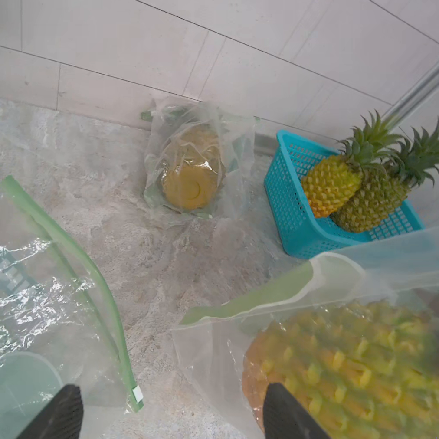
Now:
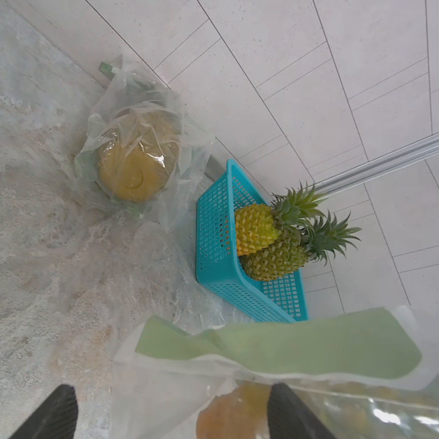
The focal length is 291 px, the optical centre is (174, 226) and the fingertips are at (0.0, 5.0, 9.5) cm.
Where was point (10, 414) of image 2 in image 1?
[158, 391]
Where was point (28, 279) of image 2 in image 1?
[140, 294]
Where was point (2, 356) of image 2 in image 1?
[140, 352]
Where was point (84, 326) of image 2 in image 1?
[193, 318]
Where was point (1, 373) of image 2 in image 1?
[143, 364]
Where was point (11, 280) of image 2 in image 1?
[129, 298]
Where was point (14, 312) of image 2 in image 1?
[138, 320]
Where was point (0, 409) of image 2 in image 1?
[150, 388]
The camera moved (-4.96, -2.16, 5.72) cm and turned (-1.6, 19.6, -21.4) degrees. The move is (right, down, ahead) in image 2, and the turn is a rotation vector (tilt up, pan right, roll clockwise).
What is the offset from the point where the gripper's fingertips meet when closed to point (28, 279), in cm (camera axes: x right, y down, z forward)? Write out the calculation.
Same point in image 1: (140, 294)
Lens distortion: small, but non-square pixels can throw off triangulation
Depth ≈ 30.0 cm
Right of the camera ≈ -15.0 cm
Down from the camera ≈ 5.0 cm
Offset = (right, down, depth) - fingertips = (-15.0, 5.0, 30.0) - (0.0, 5.0, 9.5) = (-15.0, 0.0, 20.5) cm
Would closing now pinch that exact spot? no
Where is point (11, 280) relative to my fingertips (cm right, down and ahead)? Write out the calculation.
Same point in image 1: (129, 298)
Lens distortion: small, but non-square pixels can throw off triangulation
Depth ≈ 28.6 cm
Right of the camera ≈ -16.0 cm
Down from the camera ≈ 4.9 cm
Offset = (right, down, depth) - fingertips = (-16.0, 4.9, 28.6) - (0.0, 5.0, 9.5) = (-16.0, -0.1, 19.1) cm
Would closing now pinch that exact spot? no
